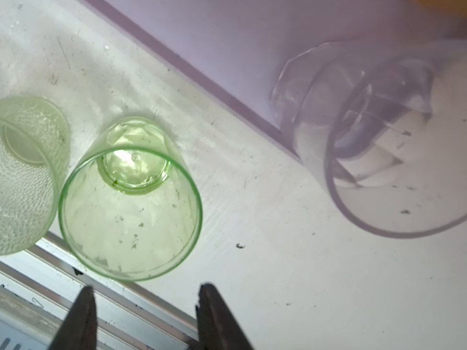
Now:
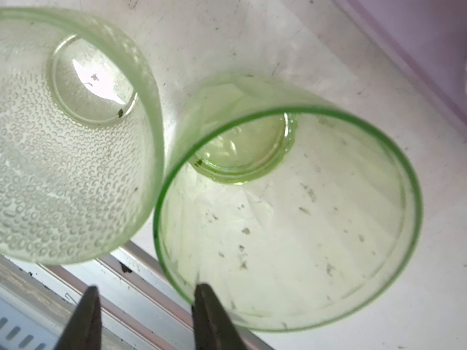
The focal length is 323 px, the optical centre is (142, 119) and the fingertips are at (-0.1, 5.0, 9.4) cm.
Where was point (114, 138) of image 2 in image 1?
[51, 173]
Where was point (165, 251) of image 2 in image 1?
[70, 237]
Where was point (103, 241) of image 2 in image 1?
[32, 237]
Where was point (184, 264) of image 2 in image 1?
[88, 247]
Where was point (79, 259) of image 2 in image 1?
[15, 251]
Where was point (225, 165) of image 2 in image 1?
[133, 181]
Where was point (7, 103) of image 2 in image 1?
out of view
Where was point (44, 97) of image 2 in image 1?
out of view
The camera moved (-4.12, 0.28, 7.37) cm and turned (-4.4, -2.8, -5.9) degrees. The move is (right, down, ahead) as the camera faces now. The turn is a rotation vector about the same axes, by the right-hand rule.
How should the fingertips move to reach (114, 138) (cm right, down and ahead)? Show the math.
In image 1: (51, 173)
Lens distortion: small
With the camera's turn undone = (51, 173) rotated by (4.4, 2.8, 5.9) degrees = (65, 139)
Parallax in x = 65 - 114 = -49 px
Pixels from centre = 65 - 142 = -77 px
Depth = (focal length × move right - pixels from centre × move ahead) / parallax = (323 × (-4.12) - (-77) × 7.37) / (-49) = (-1330.76 - (-567.49)) / (-49) = -763.27 / (-49) = 15.6 cm
Right of the camera = (x - centre x) × depth / focal length = (114 - 142) × 15.6 / 323 = -1.4 cm
Down from the camera = (y - centre y) × depth / focal length = (138 - 119) × 15.6 / 323 = 0.9 cm
From the fingertips = (right, down, depth) - fingertips = (-1.4, 0.9, 15.6) - (-0.1, 5.0, 9.4) = (-1.3, -4.1, 6.2) cm
Is that point where the fingertips would close? no
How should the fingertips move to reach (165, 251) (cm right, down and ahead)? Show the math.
In image 1: (70, 237)
Lens distortion: small
With the camera's turn undone = (70, 237) rotated by (4.4, 2.8, 5.9) degrees = (78, 202)
Parallax in x = 78 - 165 = -87 px
Pixels from centre = 78 - 142 = -64 px
Depth = (focal length × move right - pixels from centre × move ahead) / parallax = (323 × (-4.12) - (-64) × 7.37) / (-87) = (-1330.76 - (-471.68)) / (-87) = -859.08 / (-87) = 9.9 cm
Right of the camera ≈ 0.7 cm
Down from the camera ≈ 3.8 cm
From the fingertips = (right, down, depth) - fingertips = (0.7, 3.8, 9.9) - (-0.1, 5.0, 9.4) = (0.8, -1.2, 0.5) cm
Is that point where the fingertips would close? maybe
